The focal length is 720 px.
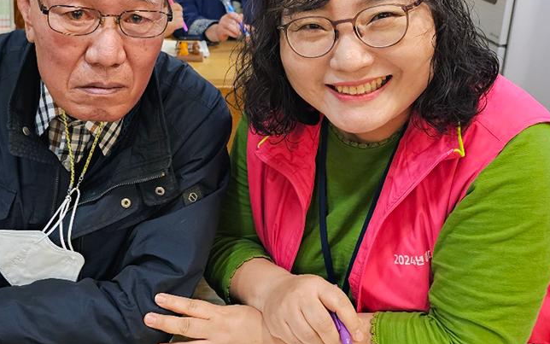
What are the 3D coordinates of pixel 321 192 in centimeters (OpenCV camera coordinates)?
(8, 3, 120)

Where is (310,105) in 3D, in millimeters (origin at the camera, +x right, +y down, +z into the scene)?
(56, -109, 1174)

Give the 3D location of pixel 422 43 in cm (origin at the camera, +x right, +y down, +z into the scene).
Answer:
(20, -18, 102)

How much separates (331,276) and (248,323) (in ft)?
0.64

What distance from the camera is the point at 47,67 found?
114 centimetres

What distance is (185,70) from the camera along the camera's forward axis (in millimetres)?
1327

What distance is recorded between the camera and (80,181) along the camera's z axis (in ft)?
3.95

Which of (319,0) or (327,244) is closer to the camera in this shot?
(319,0)

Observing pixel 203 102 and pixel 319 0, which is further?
pixel 203 102

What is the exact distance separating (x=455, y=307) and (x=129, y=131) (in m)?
0.59

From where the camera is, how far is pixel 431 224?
1.11m

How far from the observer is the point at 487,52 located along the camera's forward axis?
1.12 meters

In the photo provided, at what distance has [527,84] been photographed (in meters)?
3.08

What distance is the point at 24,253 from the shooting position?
1.21 metres

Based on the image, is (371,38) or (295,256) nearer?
(371,38)

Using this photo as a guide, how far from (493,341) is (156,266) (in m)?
0.50

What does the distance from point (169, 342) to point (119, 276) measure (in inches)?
5.3

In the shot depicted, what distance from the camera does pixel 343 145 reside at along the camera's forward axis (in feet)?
3.92

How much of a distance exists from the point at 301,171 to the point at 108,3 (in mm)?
407

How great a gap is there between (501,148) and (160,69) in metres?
0.61

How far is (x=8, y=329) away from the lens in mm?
1028
